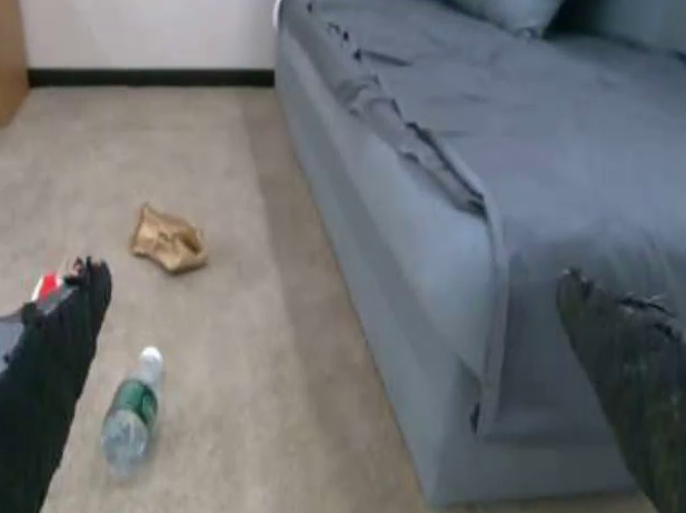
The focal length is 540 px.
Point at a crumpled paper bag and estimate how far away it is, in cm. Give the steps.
Position in the image: (167, 240)
Endpoints: (135, 226), (206, 261)
Size in the image = sqrt((206 - 135)**2 + (261 - 226)**2) = 79 px
Physical size ~ 16.0 cm
Depth = focal length * physical size / size in the image = 540 * 16.0 / 79 = 109.4 cm
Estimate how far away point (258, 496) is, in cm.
68.9
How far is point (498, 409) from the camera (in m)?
0.534
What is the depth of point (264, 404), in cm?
80.6
